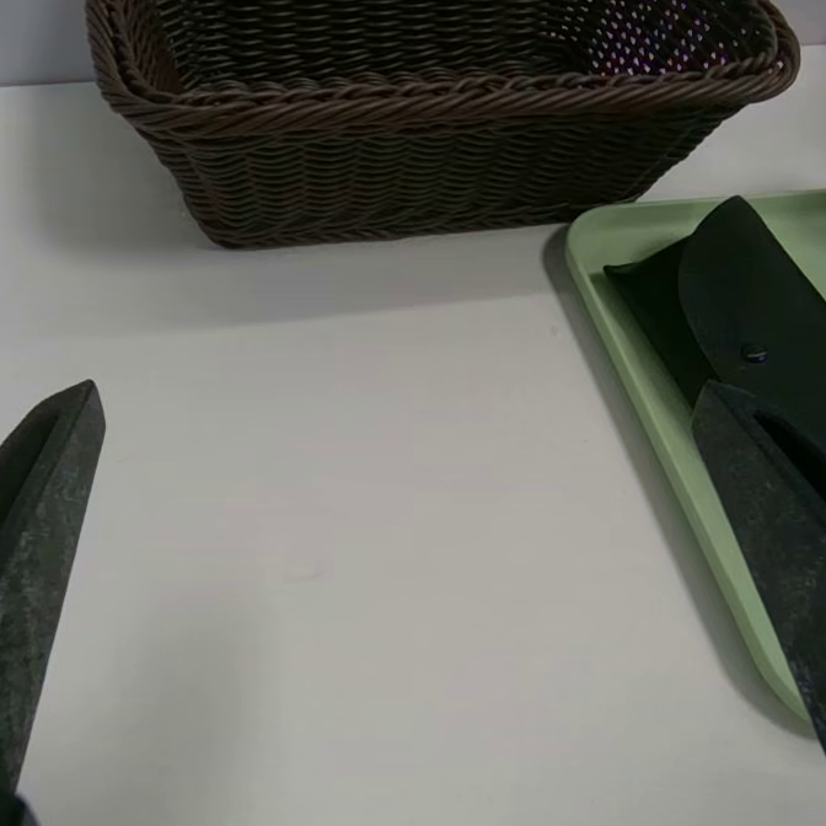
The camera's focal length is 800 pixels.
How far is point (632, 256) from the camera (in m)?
0.393
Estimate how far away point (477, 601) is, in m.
0.289
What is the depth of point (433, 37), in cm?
46.3
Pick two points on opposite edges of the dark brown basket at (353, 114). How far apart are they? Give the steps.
Physical size ≈ 24.9 cm
Edges: (125, 118), (724, 118)
Apparent size = 724 - 125 = 599 px
